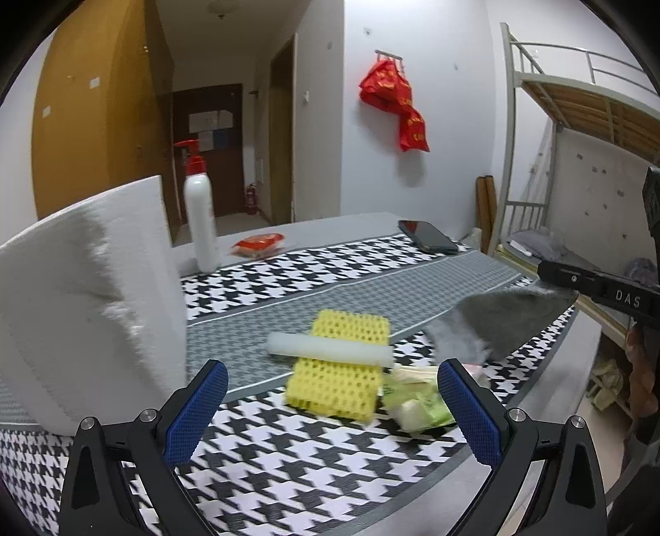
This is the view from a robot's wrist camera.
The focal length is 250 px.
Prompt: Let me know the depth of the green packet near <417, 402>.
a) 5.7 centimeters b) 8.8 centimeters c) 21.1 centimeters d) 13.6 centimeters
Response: d

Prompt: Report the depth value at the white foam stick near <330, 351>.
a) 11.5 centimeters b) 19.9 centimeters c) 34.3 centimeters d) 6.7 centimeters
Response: b

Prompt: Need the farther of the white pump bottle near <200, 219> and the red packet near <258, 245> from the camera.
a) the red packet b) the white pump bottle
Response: a

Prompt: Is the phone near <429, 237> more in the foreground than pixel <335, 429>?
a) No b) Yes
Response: a

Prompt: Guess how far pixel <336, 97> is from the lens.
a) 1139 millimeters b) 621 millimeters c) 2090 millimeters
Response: a

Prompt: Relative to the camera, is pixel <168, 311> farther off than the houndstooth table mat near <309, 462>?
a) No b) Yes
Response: b

